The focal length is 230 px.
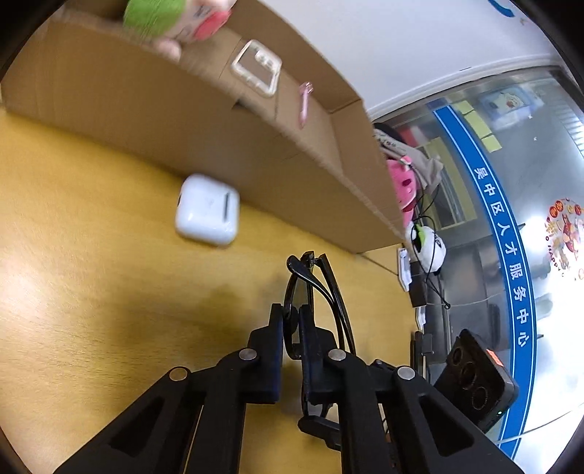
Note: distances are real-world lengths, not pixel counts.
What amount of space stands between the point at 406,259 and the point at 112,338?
606mm

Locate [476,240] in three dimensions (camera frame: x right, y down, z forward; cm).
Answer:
(67.6, -3.7, 59.9)

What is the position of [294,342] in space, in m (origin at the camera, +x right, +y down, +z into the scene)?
(0.003, 0.054, 0.125)

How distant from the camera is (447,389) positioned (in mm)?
127

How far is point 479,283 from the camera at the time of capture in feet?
1.877

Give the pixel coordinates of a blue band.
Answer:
[511, 255]

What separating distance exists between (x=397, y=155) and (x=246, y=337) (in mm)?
627

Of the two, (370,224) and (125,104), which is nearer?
(125,104)

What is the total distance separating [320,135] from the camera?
1.116 ft

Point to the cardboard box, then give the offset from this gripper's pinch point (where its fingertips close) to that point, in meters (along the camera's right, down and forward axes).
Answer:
(146, 109), offset (-0.067, -0.101, -0.056)

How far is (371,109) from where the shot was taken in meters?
0.860

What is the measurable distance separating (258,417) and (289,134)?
183 mm

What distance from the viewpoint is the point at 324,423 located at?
11.2 cm

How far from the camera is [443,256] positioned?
0.594 metres

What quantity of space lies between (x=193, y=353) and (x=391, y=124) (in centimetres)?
117.5

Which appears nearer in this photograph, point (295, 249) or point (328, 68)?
point (295, 249)

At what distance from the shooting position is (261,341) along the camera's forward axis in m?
0.086

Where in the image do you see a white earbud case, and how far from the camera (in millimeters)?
(207,209), 127 millimeters

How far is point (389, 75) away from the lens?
0.662 m

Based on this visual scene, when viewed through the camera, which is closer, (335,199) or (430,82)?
(335,199)

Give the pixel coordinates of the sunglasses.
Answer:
(313, 284)
